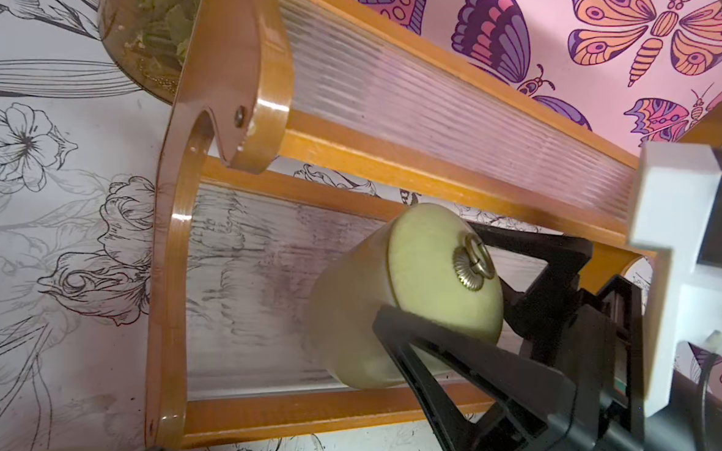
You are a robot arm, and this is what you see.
range to the surface at (386, 302): 19.0 cm
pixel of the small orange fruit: No small orange fruit in view
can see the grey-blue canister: False
lens-to-surface at (718, 295) distance: 13.5 cm
pixel of the pale yellow-green tea canister: (414, 286)
